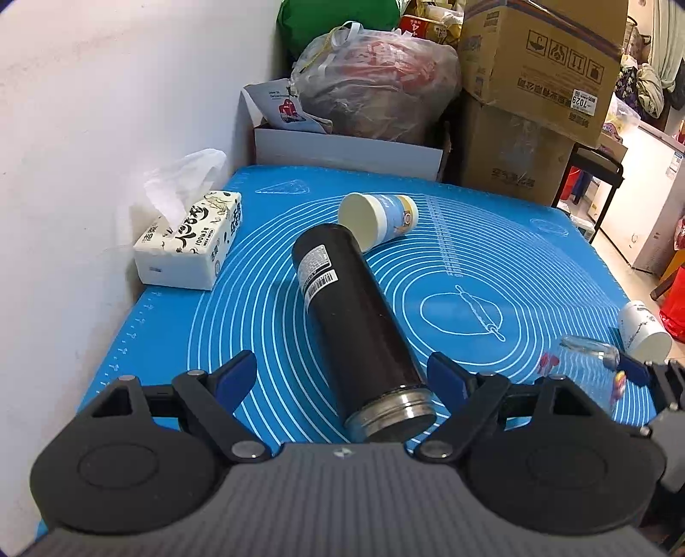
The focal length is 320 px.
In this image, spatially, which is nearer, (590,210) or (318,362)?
(318,362)

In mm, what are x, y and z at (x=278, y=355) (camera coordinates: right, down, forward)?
(-56, 65, 266)

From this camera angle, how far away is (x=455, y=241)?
429 mm

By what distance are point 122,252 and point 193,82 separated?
0.810 feet

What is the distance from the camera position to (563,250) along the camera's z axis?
1.472 ft

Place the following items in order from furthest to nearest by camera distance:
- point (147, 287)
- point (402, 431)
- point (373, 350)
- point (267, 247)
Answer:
point (267, 247) → point (147, 287) → point (373, 350) → point (402, 431)

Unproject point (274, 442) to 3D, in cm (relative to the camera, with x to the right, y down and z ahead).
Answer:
(-4.9, 11.7, 20.5)

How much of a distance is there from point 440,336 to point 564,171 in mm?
573

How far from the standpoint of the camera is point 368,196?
1.171ft

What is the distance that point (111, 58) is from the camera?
179 mm

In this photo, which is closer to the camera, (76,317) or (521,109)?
(76,317)

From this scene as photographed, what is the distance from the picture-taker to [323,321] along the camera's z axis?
0.233 meters

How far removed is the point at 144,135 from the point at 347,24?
505mm

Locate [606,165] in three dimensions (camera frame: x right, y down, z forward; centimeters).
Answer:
(65.7, -28.6, 55.7)

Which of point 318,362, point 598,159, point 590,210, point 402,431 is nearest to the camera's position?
point 402,431

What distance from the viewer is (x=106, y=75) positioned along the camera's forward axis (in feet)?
0.600

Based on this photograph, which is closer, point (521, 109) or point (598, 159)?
point (521, 109)

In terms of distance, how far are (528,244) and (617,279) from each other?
1434 mm

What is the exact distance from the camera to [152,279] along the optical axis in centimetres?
30.1

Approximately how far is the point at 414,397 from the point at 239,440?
0.139 metres

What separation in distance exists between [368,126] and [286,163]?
0.177 meters

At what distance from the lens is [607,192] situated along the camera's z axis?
1.570 m

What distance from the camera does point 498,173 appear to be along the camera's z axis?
0.610m
